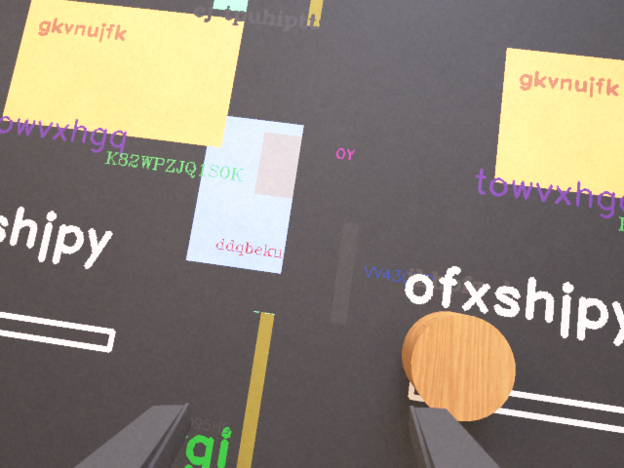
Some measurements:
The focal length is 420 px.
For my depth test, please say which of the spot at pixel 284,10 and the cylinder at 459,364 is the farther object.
the spot at pixel 284,10
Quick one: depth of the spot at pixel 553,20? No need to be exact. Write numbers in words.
twenty-six centimetres
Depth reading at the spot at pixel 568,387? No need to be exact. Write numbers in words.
twenty-three centimetres
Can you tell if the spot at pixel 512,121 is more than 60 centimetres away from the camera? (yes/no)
no
